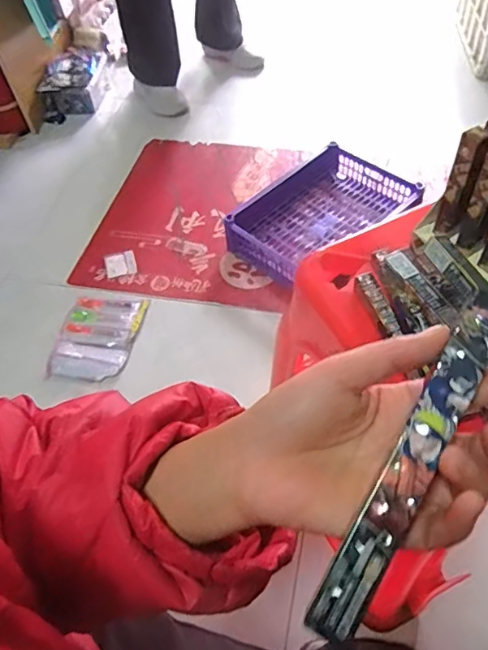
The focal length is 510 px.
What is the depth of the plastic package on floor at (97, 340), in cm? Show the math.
Edges: (48, 375), (148, 301)
Physical span: about 27.2 cm
Apparent span = sqrt((148 - 48)^2 + (375 - 301)^2) = 124 px
Distance from the camera = focal length * physical span / apparent span = 510 * 27.2 / 124 = 111.9 cm
